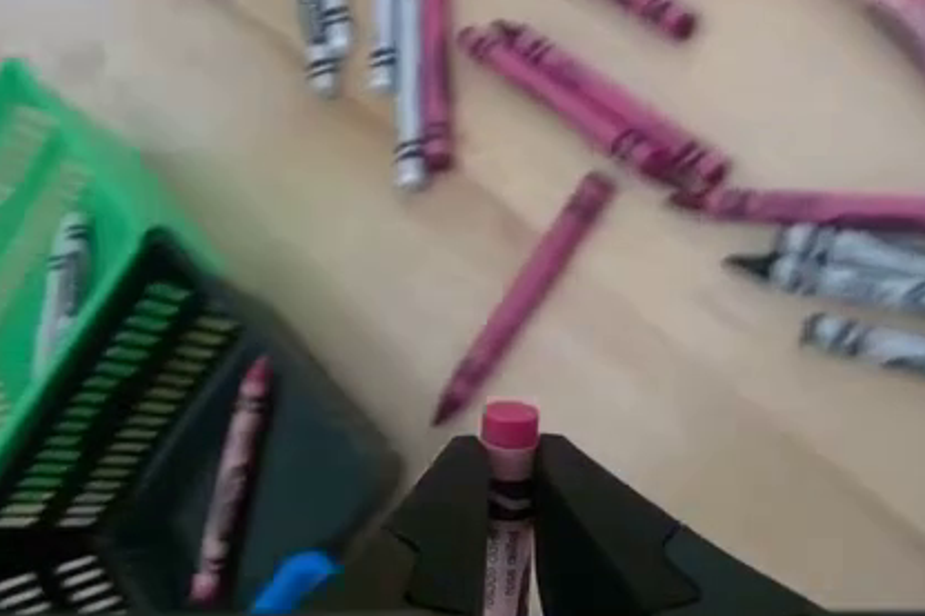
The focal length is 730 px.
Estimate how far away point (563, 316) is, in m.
0.218
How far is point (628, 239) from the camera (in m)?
0.211
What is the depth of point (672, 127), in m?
0.204
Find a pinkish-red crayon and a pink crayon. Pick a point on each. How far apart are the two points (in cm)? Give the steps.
Pinkish-red crayon: at (572, 225), depth ≈ 21.4 cm
Pink crayon: at (701, 165), depth ≈ 20.0 cm
Gap in the image plane ≈ 3.6 cm
Depth gap = 21.4 - 20.0 = 1.4 cm
Total distance = √(gap in the image plane² + depth gap²) = √(3.6² + 1.4²) = 3.9 cm
